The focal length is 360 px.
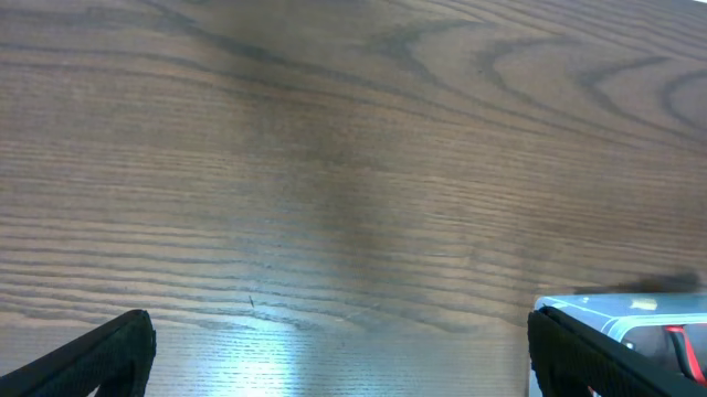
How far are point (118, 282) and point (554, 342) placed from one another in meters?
0.311

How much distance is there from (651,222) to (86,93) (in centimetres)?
53.8

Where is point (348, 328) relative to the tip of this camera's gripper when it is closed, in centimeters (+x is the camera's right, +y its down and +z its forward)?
(-0.5, 7.9, 21.9)

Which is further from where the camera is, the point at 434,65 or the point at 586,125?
the point at 586,125

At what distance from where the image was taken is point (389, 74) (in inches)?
12.65

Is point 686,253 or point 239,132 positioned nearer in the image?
point 239,132

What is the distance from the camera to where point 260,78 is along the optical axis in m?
0.302

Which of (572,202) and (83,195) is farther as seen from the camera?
(572,202)

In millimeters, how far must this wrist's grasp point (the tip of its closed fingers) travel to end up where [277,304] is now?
226

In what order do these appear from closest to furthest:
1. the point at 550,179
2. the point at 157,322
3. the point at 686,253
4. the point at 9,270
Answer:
the point at 157,322 → the point at 9,270 → the point at 550,179 → the point at 686,253

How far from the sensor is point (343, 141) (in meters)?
0.314

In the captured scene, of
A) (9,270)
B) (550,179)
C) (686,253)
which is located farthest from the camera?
(686,253)

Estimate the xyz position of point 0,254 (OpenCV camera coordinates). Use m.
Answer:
(-0.268, 0.041, 0.269)

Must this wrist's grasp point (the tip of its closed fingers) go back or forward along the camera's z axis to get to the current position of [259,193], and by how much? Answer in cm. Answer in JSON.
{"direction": "forward", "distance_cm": 20.6}

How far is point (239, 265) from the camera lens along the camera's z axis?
0.298 meters

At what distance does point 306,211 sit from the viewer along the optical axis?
12.14 inches

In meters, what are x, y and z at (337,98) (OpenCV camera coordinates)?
(-0.016, -0.088, 0.313)

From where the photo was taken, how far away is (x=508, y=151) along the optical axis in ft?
1.121

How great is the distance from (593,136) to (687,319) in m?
0.207

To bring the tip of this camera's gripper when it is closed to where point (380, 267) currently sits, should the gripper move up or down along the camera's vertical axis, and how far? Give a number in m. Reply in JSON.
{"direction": "down", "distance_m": 0.027}

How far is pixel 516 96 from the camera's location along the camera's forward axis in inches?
13.52

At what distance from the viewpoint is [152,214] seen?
0.287 m

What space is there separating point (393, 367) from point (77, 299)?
0.872ft

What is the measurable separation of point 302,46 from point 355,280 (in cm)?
20.8

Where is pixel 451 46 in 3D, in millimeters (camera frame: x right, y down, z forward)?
(89, -142, 332)

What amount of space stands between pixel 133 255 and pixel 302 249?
13.4 cm

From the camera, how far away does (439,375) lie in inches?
12.96
